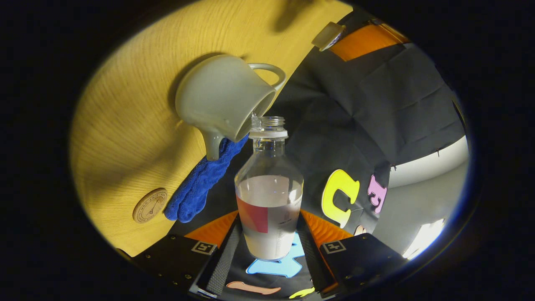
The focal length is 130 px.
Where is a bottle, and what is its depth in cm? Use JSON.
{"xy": [268, 180], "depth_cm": 9.2}
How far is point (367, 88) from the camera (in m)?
0.51
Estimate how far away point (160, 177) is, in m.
0.12
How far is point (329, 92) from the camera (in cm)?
52.6
